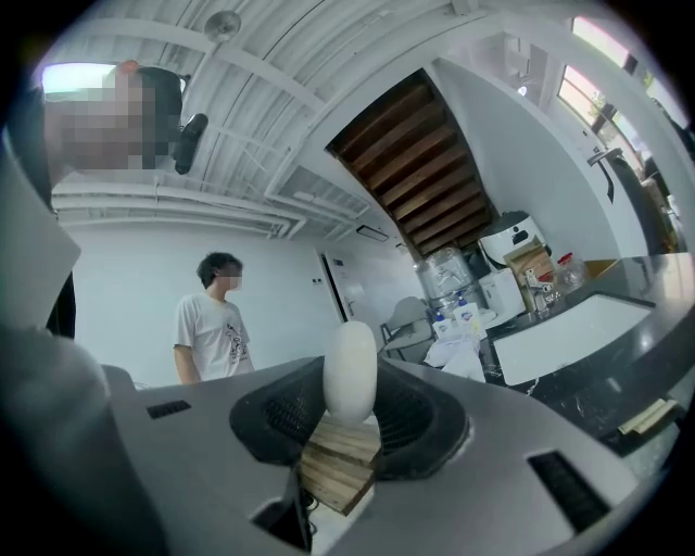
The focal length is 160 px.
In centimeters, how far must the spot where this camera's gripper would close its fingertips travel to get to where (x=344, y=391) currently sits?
3.1

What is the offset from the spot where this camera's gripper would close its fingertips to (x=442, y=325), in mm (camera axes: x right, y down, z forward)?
(382, 137, 477)

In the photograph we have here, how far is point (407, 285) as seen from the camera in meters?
4.76

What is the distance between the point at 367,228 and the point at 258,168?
2130 mm

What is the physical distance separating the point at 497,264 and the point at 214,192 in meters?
3.02

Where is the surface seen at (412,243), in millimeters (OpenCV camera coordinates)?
(996, -512, 2414)

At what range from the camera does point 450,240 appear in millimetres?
2273

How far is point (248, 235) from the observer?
77.10 inches

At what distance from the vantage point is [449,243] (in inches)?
91.14

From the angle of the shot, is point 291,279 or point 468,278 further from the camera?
point 291,279

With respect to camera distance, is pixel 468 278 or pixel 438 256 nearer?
pixel 468 278

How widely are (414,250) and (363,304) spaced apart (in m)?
1.28

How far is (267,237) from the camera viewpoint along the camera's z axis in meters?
2.13

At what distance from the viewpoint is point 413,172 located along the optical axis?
168.7 centimetres

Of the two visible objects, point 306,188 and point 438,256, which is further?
point 306,188

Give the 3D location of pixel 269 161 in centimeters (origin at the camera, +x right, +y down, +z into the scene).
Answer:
(-83.7, -125.0, 146.5)

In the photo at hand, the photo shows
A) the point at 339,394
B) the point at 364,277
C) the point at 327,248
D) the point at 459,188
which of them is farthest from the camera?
the point at 364,277

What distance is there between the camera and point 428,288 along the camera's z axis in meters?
1.60

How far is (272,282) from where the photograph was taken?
195.3 centimetres

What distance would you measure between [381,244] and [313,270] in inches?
108.33

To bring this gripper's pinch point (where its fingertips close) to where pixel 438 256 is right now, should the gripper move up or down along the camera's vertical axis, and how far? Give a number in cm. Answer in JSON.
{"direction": "up", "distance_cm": 25.6}

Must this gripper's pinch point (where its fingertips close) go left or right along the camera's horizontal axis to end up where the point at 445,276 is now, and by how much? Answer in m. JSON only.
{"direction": "right", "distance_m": 0.970}

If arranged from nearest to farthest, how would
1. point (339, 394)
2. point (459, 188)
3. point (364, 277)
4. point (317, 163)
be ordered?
point (339, 394) → point (317, 163) → point (459, 188) → point (364, 277)

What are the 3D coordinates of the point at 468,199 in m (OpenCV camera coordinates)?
(1.663, -1.069, 1.838)

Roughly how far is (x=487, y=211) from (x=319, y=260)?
267.7 cm

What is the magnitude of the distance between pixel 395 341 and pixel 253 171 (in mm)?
2327

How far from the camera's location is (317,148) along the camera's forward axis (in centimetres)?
134.3
